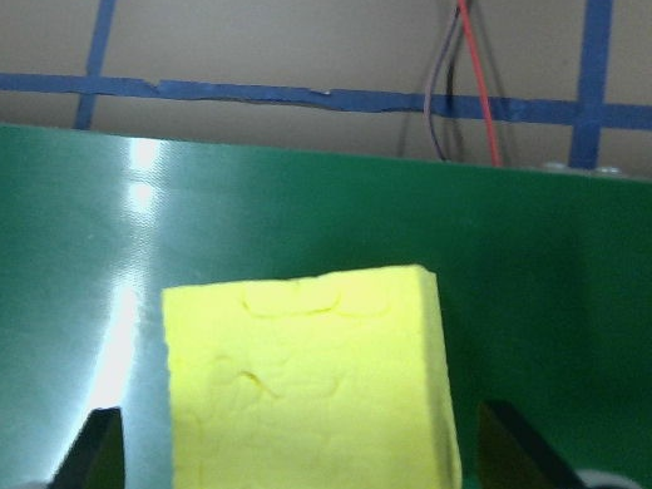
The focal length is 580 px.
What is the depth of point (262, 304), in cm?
14.5
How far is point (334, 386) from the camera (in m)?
0.14
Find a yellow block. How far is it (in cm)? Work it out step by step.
Location: (307, 389)
Opposite edges: (171, 400), (449, 385)
Span in the image = √((449 − 171)² + (400 − 385)²) = 278 px
Actual span ≈ 6.9 cm
Distance = focal length × actual span ÷ span in the image = 580 × 6.9 ÷ 278 = 14.4 cm
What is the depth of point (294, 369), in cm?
14.0
